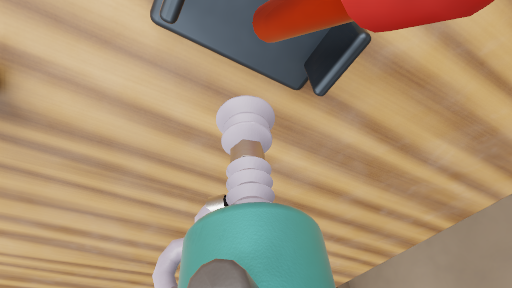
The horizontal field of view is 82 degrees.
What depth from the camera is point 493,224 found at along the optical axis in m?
1.70

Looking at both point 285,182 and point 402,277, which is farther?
point 402,277

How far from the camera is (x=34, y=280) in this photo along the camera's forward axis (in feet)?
1.65

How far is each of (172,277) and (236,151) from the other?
0.147 feet

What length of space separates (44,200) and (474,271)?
7.046ft

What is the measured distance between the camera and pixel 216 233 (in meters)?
0.07

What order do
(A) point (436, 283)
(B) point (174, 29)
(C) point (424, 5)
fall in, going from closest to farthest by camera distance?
(C) point (424, 5) < (B) point (174, 29) < (A) point (436, 283)

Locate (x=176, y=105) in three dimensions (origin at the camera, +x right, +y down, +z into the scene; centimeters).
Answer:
(-7.2, -3.5, 26.5)

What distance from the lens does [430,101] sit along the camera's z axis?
0.28 m

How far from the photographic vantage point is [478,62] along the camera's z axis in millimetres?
255

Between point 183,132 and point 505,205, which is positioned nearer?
point 183,132

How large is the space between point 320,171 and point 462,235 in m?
1.98

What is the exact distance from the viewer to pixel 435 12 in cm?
6.9

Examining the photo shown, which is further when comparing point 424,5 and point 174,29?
point 174,29

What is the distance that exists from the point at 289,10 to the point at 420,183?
1.105 ft

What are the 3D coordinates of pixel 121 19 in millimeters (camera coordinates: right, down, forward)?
(-96, -89, 209)

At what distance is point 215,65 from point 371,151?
0.650 feet

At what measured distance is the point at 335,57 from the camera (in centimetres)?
18.8

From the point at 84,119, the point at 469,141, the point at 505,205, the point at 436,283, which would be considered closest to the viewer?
the point at 84,119

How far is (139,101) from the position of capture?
0.26 meters

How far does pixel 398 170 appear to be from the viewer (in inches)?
13.97

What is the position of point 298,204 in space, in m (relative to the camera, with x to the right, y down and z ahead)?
(0.057, 0.081, 0.392)

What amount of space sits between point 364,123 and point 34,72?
295mm
